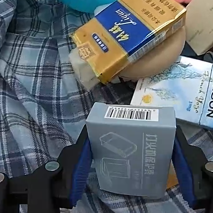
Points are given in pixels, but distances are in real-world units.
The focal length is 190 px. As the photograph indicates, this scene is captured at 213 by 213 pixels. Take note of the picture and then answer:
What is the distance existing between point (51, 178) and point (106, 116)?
43mm

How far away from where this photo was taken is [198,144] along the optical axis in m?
0.156

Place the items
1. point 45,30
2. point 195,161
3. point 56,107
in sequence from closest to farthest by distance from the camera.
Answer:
point 195,161
point 56,107
point 45,30

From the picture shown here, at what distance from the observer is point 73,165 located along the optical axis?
84mm

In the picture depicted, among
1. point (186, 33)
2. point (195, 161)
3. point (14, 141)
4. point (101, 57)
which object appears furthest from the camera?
point (14, 141)

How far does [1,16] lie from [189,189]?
0.821 ft

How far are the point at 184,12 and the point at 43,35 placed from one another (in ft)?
0.752

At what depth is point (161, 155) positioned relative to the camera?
0.333ft

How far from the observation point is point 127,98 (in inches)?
7.61

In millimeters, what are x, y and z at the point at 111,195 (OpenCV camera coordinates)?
(2, 67, 132)

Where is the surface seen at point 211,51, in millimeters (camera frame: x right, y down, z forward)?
(101, -51, 159)

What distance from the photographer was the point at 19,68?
0.226 meters

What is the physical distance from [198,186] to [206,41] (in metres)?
0.133

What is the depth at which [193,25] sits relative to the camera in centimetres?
15.1

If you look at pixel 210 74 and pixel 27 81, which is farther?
pixel 27 81

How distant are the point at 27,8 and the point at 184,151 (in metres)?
0.350

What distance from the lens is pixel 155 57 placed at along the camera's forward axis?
14.6cm

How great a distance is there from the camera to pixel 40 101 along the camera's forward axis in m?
0.210

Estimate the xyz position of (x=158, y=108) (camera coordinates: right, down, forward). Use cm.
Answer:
(2.9, 0.1, 10.4)

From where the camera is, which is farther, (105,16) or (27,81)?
(27,81)

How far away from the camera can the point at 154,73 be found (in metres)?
0.152

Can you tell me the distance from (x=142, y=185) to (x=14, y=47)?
0.228 meters

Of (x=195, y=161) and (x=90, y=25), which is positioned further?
(x=90, y=25)
